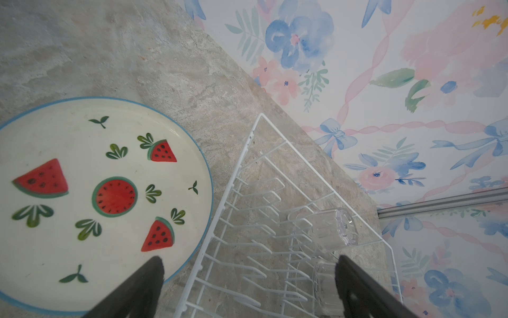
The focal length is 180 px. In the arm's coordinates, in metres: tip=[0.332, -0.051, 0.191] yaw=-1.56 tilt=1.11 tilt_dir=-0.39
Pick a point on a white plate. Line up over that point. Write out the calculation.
White plate: at (62, 266)
Going straight down, the gripper lands at: (195, 267)
Offset right in the picture: about -0.083 m
Offset up in the picture: about 0.001 m
Picture right, in the arm's axes = (cos(yaw), sin(yaw)) = (cos(-1.56), sin(-1.56)) = (0.011, -1.000)
Picture up, in the arm's axes = (-sin(yaw), cos(yaw)) = (1.000, 0.011)
Move = offset right * picture right + offset up * picture up = -0.083 * (0.011, -1.000) + 0.001 * (1.000, 0.011) = (0.000, 0.083) m
Goal = tip + move = (0.332, -0.051) + (0.000, 0.083) = (0.332, 0.032) m
Length of the move = sqrt(0.000^2 + 0.083^2) = 0.083 m
Lined up before moving (within 0.02 m)? 0.083 >= 0.02, so no
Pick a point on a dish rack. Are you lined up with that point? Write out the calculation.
Dish rack: at (247, 279)
Going straight down, the gripper lands at: (195, 267)
Offset right in the picture: about 0.138 m
Offset up in the picture: about -0.016 m
Picture right, in the arm's axes = (cos(yaw), sin(yaw)) = (cos(-1.56), sin(-1.56)) = (0.011, -1.000)
Picture up, in the arm's axes = (-sin(yaw), cos(yaw)) = (1.000, 0.011)
Move = offset right * picture right + offset up * picture up = 0.138 * (0.011, -1.000) + (-0.016) * (1.000, 0.011) = (-0.014, -0.138) m
Goal = tip + move = (0.332, -0.051) + (-0.014, -0.138) = (0.318, -0.189) m
Length of the move = sqrt((-0.014)^2 + (-0.138)^2) = 0.139 m
Lined up (within 0.02 m)? 0.139 >= 0.02, so no
